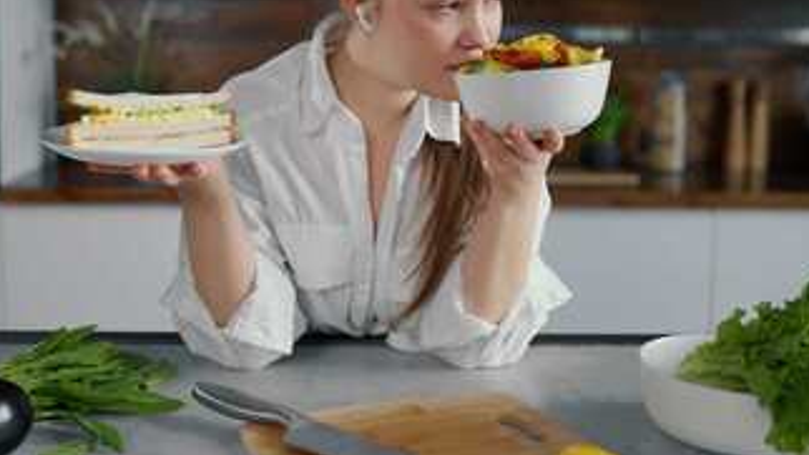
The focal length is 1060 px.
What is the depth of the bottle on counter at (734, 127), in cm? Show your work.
Edges: (739, 78), (733, 188)
Real size ≈ 32.2 cm
Apparent size = √((739 − 733)² + (188 − 78)²) = 110 px
Distance = focal length × real size / apparent size = 1060 × 32.2 / 110 = 310.3 cm
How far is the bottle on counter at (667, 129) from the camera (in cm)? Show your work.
Edges: (669, 71), (666, 174)
Real size ≈ 29.5 cm
Apparent size = √((669 − 666)² + (174 − 71)²) = 103 px
Distance = focal length × real size / apparent size = 1060 × 29.5 / 103 = 303.6 cm
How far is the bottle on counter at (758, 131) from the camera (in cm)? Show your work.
Edges: (760, 80), (759, 182)
Real size ≈ 29.7 cm
Apparent size = √((760 − 759)² + (182 − 80)²) = 102 px
Distance = focal length × real size / apparent size = 1060 × 29.7 / 102 = 308.6 cm
